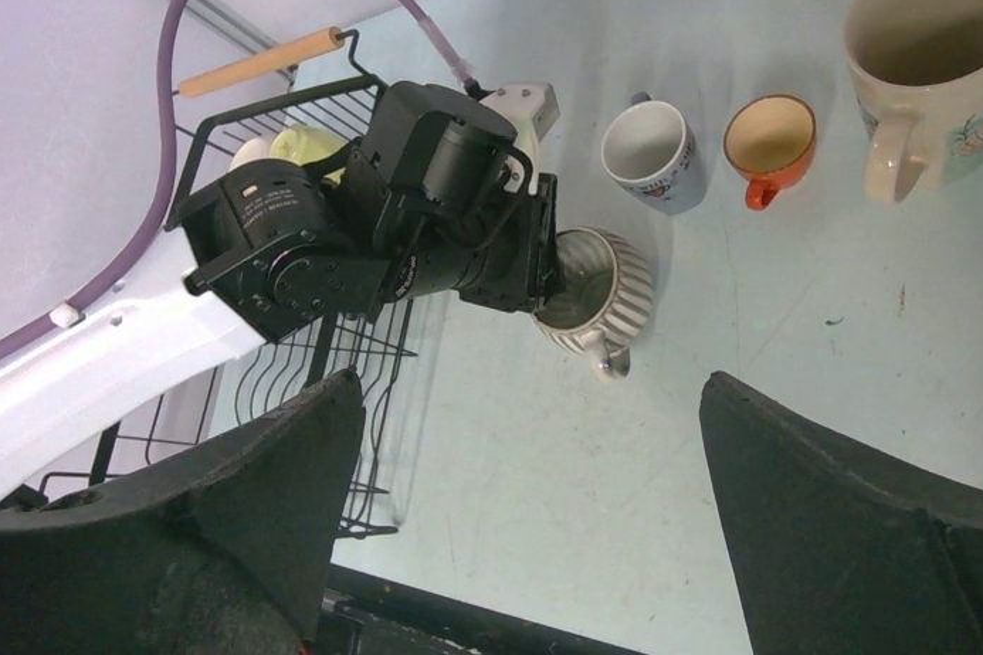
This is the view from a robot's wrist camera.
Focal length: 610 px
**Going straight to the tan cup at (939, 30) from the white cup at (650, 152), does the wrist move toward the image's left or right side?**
right

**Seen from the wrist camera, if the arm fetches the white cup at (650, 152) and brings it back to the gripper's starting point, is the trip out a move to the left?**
no

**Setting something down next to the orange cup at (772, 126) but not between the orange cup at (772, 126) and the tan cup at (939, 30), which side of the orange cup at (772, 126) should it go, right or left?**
left

